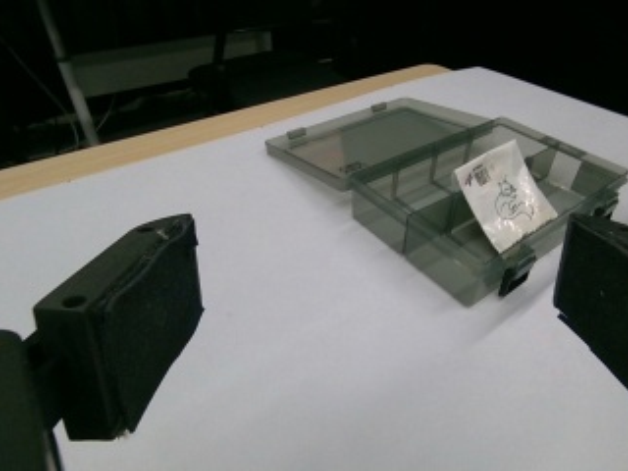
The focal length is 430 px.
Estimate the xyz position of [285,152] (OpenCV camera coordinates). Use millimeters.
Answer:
(-26, -79, 410)

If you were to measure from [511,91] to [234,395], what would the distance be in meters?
0.55

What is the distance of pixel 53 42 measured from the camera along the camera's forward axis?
1409 mm

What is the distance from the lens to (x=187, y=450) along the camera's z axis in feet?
0.70

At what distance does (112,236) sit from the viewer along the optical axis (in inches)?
13.46

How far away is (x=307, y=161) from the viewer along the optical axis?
0.38 metres

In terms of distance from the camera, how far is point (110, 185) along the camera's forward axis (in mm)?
397

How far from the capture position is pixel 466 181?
1.025 feet

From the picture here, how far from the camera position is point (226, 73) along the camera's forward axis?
1258mm

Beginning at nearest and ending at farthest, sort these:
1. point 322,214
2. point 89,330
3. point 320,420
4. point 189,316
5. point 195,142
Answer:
point 89,330
point 189,316
point 320,420
point 322,214
point 195,142

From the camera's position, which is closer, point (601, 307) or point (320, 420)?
point (601, 307)

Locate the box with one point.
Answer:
(446, 181)

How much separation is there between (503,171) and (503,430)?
0.20 metres

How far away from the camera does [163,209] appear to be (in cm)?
37.0

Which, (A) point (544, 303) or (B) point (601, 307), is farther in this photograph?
(A) point (544, 303)

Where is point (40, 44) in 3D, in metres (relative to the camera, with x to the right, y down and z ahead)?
(-0.998, -0.702, 1.644)

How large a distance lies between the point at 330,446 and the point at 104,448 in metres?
0.11

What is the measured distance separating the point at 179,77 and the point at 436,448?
175.6 cm
